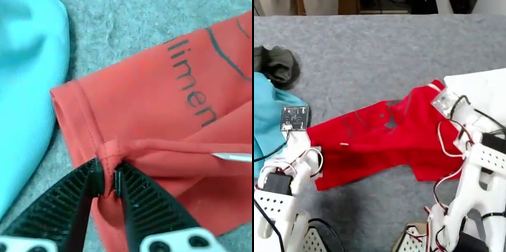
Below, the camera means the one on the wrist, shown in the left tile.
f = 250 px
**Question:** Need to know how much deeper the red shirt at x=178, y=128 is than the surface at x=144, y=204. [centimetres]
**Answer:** Approximately 7.0 centimeters.

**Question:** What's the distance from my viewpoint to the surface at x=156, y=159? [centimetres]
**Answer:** Approximately 13.3 centimeters.

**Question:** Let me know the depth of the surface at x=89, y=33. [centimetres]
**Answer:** Approximately 19.2 centimeters.

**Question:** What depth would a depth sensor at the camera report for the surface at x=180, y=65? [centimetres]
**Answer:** Approximately 17.4 centimeters.

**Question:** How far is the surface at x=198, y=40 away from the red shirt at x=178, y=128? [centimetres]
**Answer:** Approximately 6.7 centimeters.

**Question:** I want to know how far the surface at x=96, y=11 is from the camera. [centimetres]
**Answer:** Approximately 19.6 centimeters.

